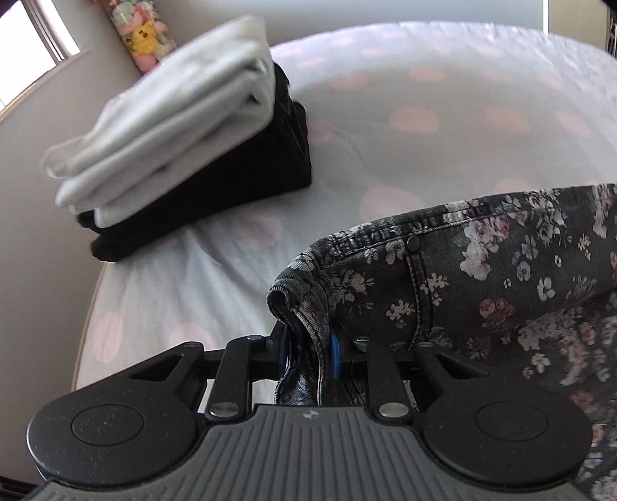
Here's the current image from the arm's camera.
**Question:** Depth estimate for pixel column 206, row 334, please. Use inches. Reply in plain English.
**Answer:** Relative to the camera, pixel column 206, row 334 sits at a depth of 10in.

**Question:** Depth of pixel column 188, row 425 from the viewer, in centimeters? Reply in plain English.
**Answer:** From the viewpoint of this photo, pixel column 188, row 425 is 5cm away.

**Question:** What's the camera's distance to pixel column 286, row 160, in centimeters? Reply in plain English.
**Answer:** The camera is separated from pixel column 286, row 160 by 30cm.

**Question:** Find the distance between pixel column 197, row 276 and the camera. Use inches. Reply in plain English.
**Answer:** In this image, the depth of pixel column 197, row 276 is roughly 12in.

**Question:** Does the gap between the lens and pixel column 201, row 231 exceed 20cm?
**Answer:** yes

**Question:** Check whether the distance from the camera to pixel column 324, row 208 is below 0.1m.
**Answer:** no

